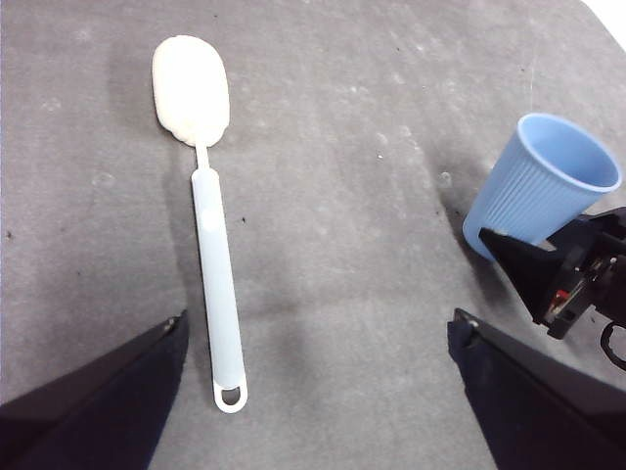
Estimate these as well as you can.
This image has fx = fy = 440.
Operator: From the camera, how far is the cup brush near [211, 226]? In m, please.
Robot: 0.297
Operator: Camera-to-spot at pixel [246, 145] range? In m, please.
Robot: 0.375
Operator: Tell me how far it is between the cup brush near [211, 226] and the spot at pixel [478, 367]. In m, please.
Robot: 0.220
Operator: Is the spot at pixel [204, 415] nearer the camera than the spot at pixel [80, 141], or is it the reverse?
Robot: spot at pixel [204, 415]
